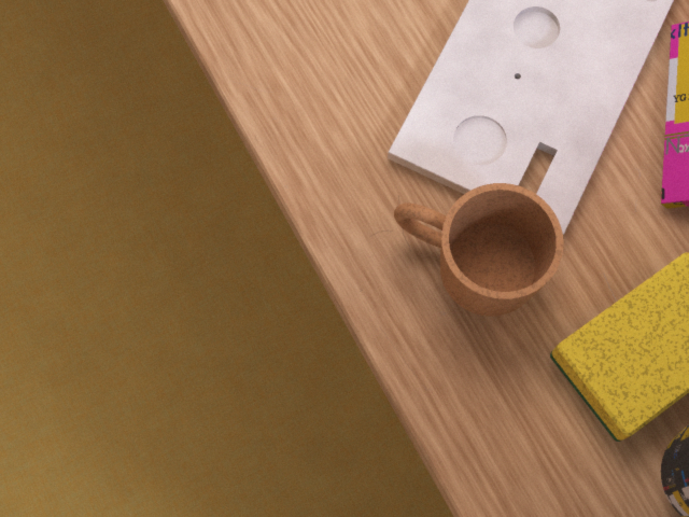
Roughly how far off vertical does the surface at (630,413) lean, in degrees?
90

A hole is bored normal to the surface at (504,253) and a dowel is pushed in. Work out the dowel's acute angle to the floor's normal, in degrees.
0

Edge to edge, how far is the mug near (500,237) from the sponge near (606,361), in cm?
3.4

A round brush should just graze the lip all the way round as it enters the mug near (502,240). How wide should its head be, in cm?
6.8

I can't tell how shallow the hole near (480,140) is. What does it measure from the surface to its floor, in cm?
0.3

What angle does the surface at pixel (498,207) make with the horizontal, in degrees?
86

